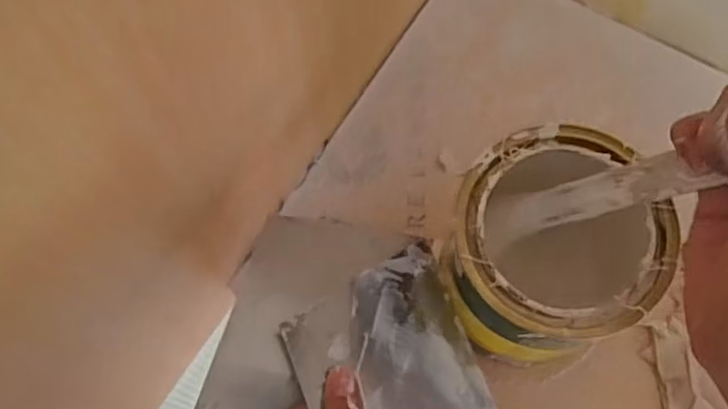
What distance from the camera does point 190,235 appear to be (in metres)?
0.346

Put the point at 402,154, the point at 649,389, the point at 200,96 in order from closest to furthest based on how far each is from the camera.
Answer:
1. the point at 200,96
2. the point at 649,389
3. the point at 402,154

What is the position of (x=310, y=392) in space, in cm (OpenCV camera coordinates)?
(-2.6, 9.3, 31.7)

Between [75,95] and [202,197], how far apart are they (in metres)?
0.115

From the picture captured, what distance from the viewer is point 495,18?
48.6 cm

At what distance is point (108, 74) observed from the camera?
0.232 metres

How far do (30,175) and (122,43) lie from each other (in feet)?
0.177

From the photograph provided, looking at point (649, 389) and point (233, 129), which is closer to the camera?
point (233, 129)

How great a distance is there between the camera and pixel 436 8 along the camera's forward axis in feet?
1.604

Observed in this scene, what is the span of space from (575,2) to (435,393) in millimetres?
320

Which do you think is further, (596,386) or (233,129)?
(596,386)

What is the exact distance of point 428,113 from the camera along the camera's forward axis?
0.464 meters

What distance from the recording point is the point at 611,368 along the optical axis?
39.5cm

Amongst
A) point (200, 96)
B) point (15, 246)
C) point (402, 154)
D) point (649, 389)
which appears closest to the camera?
point (15, 246)

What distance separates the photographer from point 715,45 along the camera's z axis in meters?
0.441

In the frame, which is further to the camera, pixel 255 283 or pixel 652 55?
pixel 652 55

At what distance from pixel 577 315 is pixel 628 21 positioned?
0.936ft

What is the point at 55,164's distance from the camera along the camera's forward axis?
8.96 inches

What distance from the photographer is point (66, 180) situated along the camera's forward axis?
236 millimetres

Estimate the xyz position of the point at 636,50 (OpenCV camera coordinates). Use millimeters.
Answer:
(200, -113, 461)

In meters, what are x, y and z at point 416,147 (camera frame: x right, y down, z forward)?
(0.037, -0.040, 0.456)

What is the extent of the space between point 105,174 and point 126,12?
0.211 feet

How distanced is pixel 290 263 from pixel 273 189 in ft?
0.249
